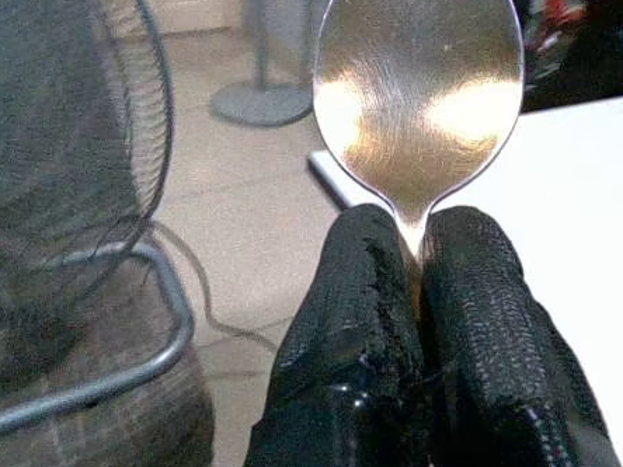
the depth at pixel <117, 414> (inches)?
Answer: approx. 23.1 in
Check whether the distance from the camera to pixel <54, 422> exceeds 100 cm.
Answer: no
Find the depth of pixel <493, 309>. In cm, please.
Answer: approx. 6.5 cm
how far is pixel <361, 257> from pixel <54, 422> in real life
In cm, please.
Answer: approx. 58.7 cm
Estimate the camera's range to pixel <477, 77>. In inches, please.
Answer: approx. 4.2 in
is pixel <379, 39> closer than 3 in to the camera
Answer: no
